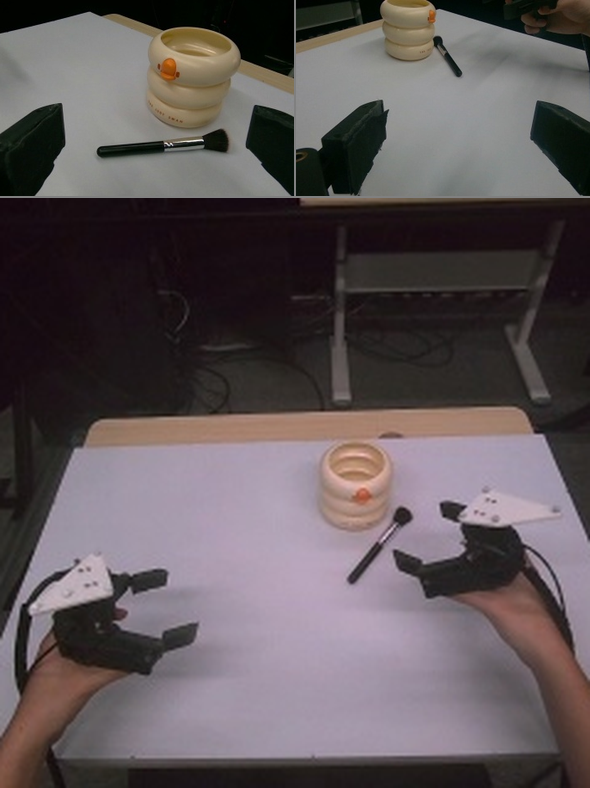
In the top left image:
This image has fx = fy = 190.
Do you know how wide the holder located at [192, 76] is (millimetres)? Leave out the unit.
91
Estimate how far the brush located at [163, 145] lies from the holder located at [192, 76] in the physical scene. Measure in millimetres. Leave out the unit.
82
